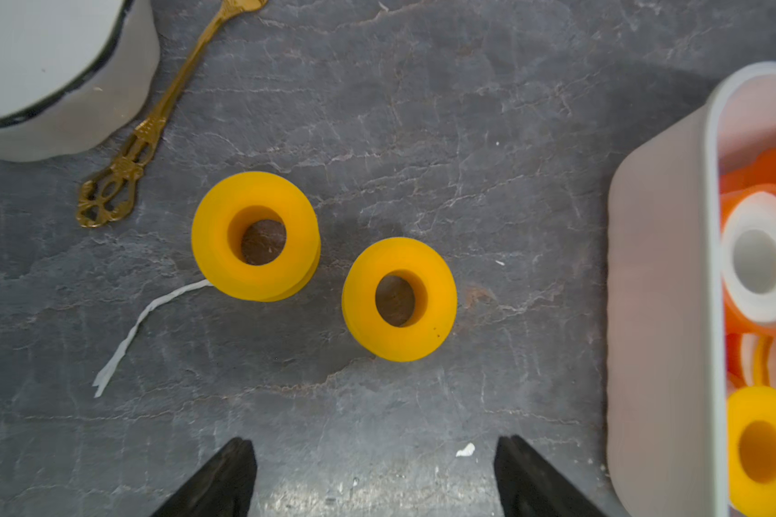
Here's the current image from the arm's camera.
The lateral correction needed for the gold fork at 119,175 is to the left.
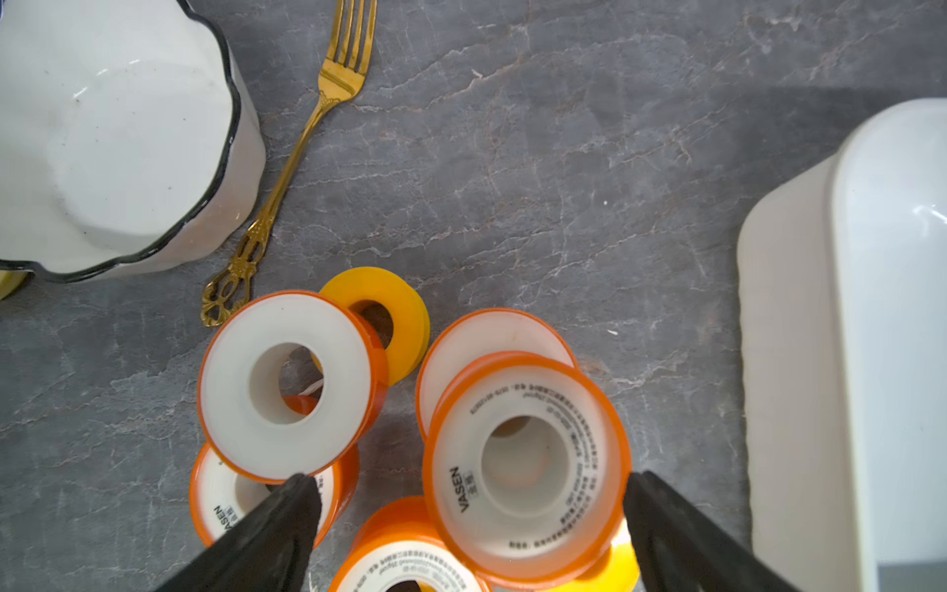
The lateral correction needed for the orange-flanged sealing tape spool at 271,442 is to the left.
